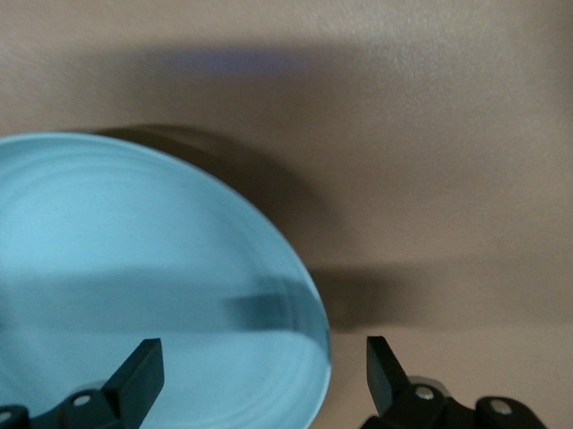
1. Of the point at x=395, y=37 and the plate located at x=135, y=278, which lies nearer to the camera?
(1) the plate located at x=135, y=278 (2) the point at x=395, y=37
(2) the point at x=395, y=37
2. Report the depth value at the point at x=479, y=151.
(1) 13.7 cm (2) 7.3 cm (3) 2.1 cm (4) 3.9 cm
(1) 13.7 cm
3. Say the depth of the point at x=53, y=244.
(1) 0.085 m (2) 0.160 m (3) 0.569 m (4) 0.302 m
(2) 0.160 m
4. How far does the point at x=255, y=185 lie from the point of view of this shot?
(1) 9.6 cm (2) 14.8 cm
(2) 14.8 cm
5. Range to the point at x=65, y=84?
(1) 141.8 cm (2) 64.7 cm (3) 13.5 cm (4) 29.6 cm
(3) 13.5 cm
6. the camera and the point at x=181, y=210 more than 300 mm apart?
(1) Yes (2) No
(2) No
